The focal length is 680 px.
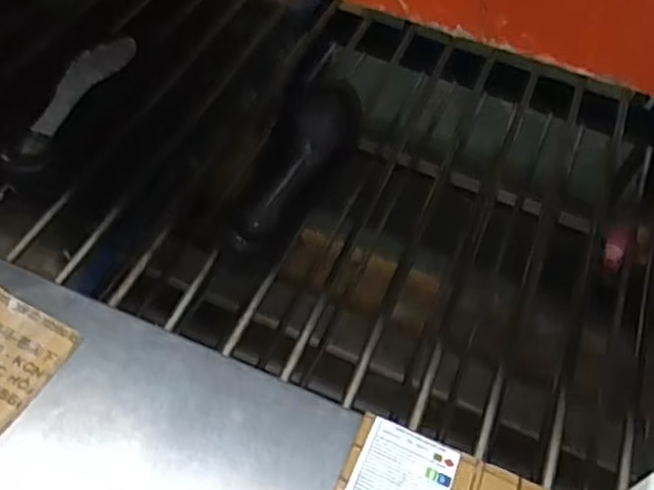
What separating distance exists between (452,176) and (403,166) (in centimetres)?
9.5

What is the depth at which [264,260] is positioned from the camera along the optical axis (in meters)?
0.76

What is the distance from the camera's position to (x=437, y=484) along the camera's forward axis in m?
0.56

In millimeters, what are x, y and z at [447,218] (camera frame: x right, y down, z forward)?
(229, -50, 1316)

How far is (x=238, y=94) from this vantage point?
97.1 cm

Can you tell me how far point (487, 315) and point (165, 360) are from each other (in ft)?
1.94

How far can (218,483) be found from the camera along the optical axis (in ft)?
1.80

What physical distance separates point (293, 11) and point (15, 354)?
2.327 ft

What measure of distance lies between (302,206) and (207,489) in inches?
12.87

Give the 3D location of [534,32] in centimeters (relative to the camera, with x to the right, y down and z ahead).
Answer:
(9.4, -9.7, 31.6)

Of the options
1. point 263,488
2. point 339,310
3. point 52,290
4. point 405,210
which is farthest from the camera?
point 405,210

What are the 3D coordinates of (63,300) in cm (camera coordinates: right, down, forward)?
(-25.3, 5.3, 64.8)

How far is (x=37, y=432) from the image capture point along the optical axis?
0.56 meters

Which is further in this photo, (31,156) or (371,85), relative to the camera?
(371,85)

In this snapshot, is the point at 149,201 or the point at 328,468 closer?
the point at 328,468

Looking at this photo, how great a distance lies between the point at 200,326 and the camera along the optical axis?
42.49 inches

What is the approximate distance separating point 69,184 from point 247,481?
409 mm

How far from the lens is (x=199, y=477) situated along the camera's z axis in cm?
55.1

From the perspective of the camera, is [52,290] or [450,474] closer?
[450,474]

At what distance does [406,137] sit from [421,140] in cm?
2.9

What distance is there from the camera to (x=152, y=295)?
103.7 centimetres

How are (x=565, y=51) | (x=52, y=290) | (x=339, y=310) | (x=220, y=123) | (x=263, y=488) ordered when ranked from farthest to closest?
(x=339, y=310) → (x=220, y=123) → (x=52, y=290) → (x=263, y=488) → (x=565, y=51)

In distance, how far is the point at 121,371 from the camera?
1.970 ft
